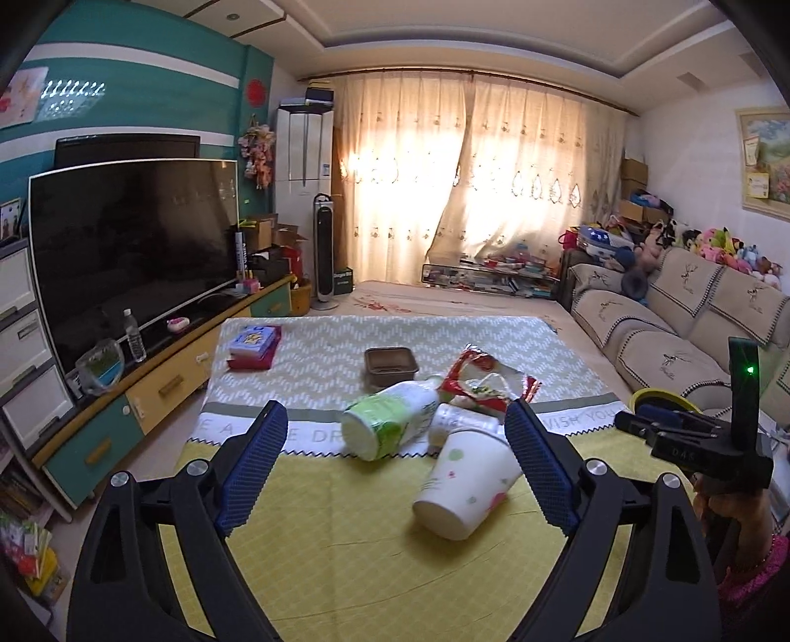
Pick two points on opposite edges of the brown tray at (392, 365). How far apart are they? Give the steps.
True span ~ 7.3 cm
Opposite edges: (364, 370), (418, 367)
Span in the image = sqrt((418 - 364)**2 + (370 - 367)**2) = 54 px
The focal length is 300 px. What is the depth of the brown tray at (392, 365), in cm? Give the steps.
Distance from the camera = focal length * true span / span in the image = 300 * 7.3 / 54 = 40.6 cm
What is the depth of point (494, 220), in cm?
270.3
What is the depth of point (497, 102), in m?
2.169
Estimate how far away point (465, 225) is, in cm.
279.1
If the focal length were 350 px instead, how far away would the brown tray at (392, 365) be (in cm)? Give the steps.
Distance from the camera = focal length * true span / span in the image = 350 * 7.3 / 54 = 47.3 cm
